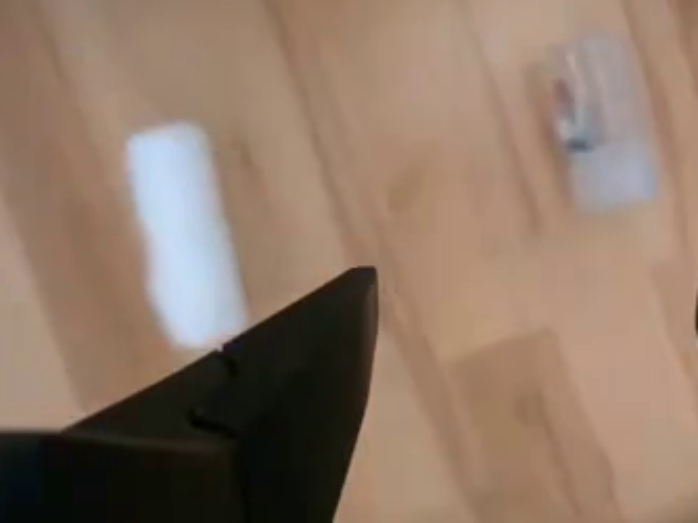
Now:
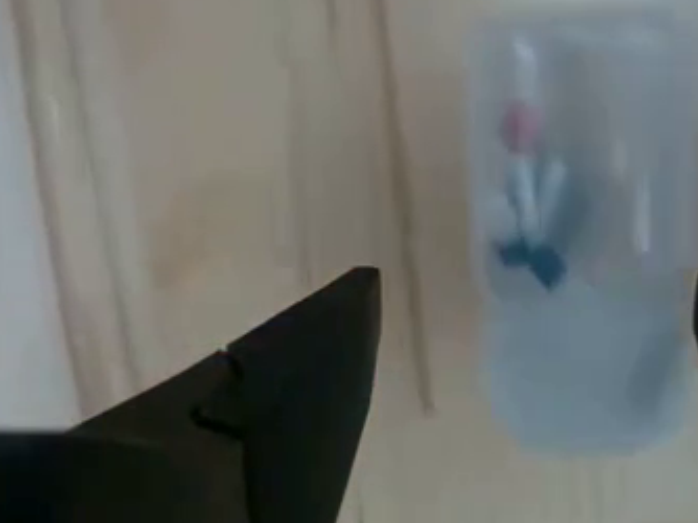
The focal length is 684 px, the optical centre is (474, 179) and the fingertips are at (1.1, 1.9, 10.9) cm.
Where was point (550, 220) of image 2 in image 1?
[584, 127]
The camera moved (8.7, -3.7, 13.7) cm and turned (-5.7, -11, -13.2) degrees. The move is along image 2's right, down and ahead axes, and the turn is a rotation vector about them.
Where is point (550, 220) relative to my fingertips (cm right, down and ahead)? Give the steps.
Same point in image 1: (584, 127)
Lens distortion: small
Without the rotation = (584, 127) rotated by (5.7, 11, 13.2) degrees = (744, 98)
Disparity in x = 744 − 550 = 194 px
Pixels from centre = 744 − 474 = 270 px
Depth = (focal length × move right − pixels from centre × move ahead) / disparity = (684 × 8.7 − 270 × 13.7) / 194 = (5950.8 − 3699) / 194 = 2251.8 / 194 = 11.6 cm
Right of the camera = (x − centre x) × depth / focal length = (550 − 474) × 11.6 / 684 = 1.3 cm
Down from the camera = (y − centre y) × depth / focal length = (220 − 179) × 11.6 / 684 = 0.7 cm
From the fingertips = (right, down, depth) − fingertips = (1.3, 0.7, 11.6) − (1.1, 1.9, 10.9) = (0.2, -1.2, 0.7) cm
Between the fingers? maybe
